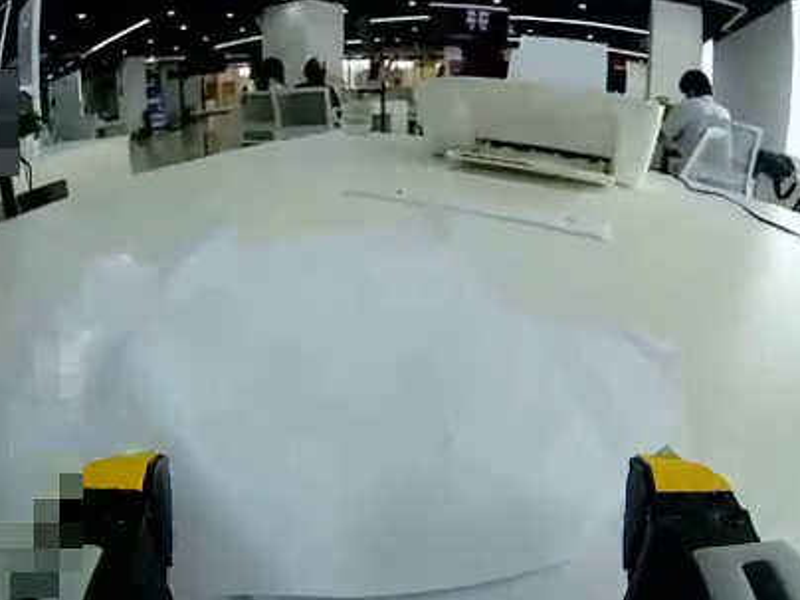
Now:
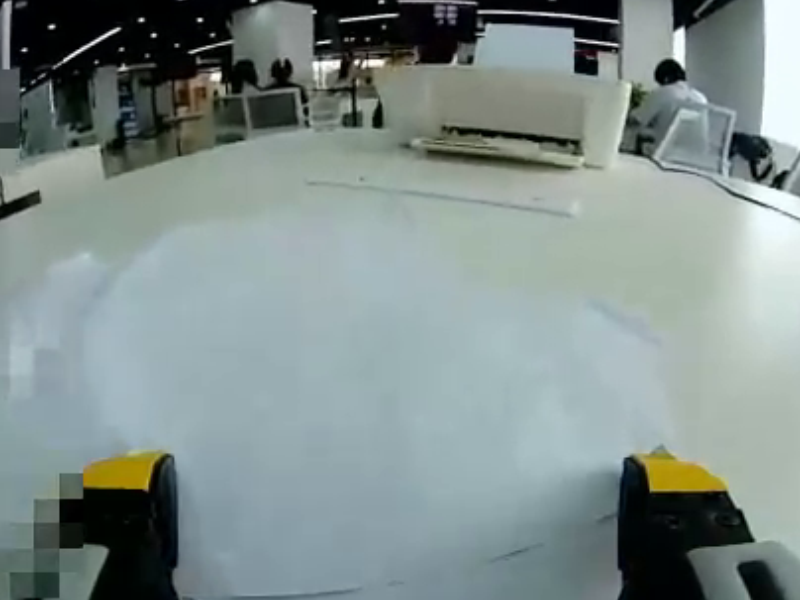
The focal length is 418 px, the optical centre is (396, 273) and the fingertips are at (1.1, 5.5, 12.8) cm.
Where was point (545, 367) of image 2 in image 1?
[575, 391]
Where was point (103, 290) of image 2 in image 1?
[137, 291]
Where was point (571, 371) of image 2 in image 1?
[598, 395]
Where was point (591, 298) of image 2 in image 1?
[616, 320]
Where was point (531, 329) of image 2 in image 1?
[565, 354]
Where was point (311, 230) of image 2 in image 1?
[354, 245]
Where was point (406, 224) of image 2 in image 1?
[440, 239]
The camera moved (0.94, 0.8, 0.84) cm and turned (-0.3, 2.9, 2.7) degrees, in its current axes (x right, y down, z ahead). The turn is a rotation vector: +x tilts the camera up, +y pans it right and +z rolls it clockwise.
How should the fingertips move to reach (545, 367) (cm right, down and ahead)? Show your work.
Match in image 1: (575, 391)
Lens distortion: too large to triangulate
Depth by eye ~ 15.7 cm
Right of the camera ~ 6.0 cm
Down from the camera ~ 3.7 cm
From the fingertips = (right, down, depth) - fingertips = (6.0, 3.7, 15.7) - (1.1, 5.5, 12.8) = (4.9, -1.8, 2.9) cm
Between the fingers? no
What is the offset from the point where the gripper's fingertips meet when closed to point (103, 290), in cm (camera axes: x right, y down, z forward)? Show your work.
Match in image 1: (137, 291)
Lens distortion: too large to triangulate
Depth by eye ~ 21.1 cm
Right of the camera ~ -18.0 cm
Down from the camera ~ 1.0 cm
From the fingertips = (right, down, depth) - fingertips = (-18.0, 1.0, 21.1) - (1.1, 5.5, 12.8) = (-19.1, -4.5, 8.3) cm
Between the fingers? no
